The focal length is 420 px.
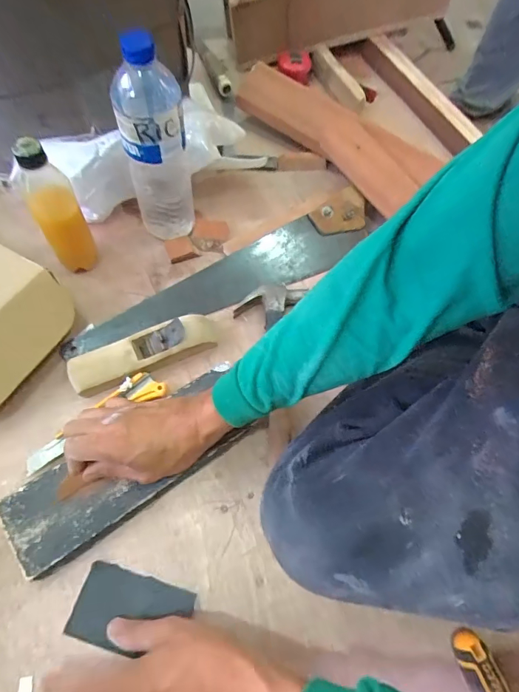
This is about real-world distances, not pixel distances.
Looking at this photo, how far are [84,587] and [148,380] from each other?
22.6 cm

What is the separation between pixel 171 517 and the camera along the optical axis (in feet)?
1.51

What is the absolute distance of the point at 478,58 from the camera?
1230 mm

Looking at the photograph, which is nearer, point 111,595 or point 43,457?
point 111,595

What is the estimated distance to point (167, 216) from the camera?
571 mm

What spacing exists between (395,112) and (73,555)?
0.83 m

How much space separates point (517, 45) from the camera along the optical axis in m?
1.15

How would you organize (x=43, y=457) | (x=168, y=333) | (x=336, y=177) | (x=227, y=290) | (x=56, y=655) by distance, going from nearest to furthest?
(x=56, y=655), (x=43, y=457), (x=168, y=333), (x=227, y=290), (x=336, y=177)

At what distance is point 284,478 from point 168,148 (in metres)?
0.38

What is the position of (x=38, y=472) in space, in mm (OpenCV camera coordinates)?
(-240, 138, 452)

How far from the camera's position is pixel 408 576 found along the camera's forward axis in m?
0.34

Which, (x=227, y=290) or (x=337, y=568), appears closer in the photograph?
(x=337, y=568)

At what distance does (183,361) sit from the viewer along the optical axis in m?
0.53

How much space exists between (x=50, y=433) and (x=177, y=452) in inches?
6.65

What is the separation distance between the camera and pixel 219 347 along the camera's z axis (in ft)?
1.81

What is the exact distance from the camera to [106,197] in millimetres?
584

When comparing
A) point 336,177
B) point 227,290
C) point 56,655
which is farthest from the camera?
point 336,177

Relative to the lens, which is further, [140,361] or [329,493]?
[140,361]

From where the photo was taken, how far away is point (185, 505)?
1.529ft

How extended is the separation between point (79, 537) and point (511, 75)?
158.3cm

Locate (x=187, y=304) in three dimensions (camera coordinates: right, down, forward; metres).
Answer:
(-0.100, -0.057, 0.578)

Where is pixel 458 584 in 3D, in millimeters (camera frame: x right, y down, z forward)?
(161, 193, 337)

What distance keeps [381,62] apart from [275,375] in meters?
0.79
